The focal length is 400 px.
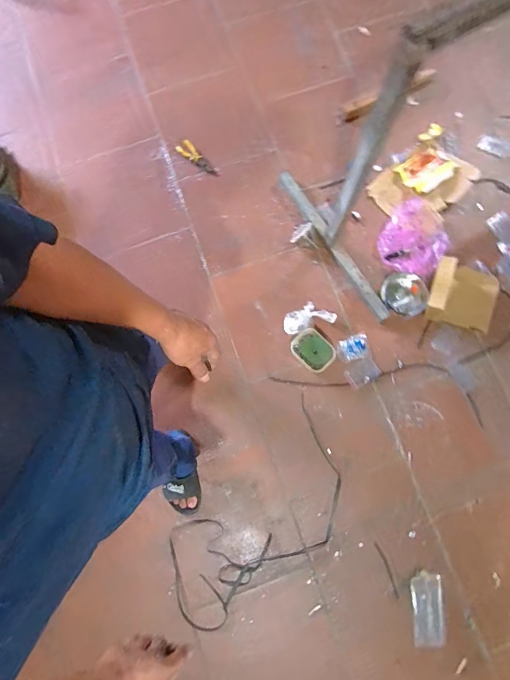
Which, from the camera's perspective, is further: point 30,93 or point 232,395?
point 30,93

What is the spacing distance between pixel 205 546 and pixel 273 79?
171.6cm

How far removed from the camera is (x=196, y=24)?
1598 mm

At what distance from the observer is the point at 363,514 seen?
126.2cm

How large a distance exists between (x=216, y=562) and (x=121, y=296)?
1.096 meters

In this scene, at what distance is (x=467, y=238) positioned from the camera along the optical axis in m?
1.474

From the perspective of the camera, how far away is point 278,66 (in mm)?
1582

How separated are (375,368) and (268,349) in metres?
0.363

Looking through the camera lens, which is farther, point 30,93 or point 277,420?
point 30,93

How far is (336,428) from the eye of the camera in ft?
4.343

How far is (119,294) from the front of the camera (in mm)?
458

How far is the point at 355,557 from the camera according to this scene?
1.238 meters

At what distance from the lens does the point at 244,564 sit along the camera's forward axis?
1251 mm

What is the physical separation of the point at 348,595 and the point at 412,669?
307 millimetres

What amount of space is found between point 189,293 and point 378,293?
0.660m

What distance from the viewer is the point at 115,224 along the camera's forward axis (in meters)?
1.467

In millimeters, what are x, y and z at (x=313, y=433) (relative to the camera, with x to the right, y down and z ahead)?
(190, 307, 1320)

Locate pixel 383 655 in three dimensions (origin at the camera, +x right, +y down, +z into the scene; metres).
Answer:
(0.378, 0.926, 1.184)

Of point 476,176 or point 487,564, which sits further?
point 476,176

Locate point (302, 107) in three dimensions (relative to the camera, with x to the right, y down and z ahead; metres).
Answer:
(0.185, -0.906, 1.572)

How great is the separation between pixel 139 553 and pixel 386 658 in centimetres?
79.4
